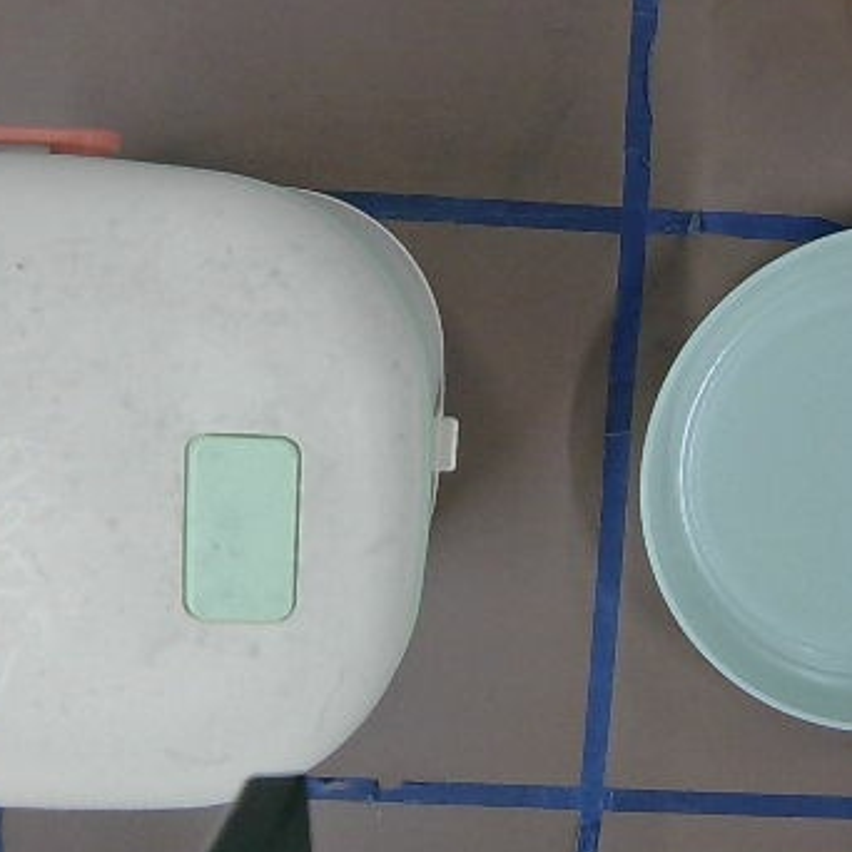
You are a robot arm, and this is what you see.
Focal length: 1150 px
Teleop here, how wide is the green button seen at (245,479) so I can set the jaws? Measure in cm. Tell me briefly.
About 2.6 centimetres, judging by the image.

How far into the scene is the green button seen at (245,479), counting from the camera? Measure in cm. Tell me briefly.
Its depth is about 26.8 centimetres.

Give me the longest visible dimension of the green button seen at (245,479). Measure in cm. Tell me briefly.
It's 4.4 centimetres long.

